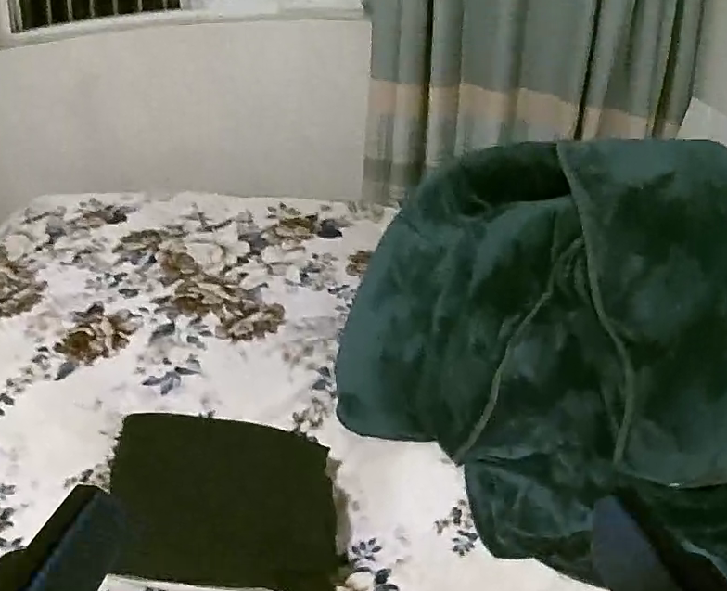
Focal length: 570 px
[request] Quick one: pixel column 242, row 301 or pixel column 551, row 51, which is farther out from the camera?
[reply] Pixel column 551, row 51
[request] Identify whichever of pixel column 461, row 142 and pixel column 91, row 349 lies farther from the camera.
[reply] Pixel column 461, row 142
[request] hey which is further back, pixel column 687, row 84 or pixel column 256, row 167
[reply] Pixel column 256, row 167
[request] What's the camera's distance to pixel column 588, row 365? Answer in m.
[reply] 0.81 meters
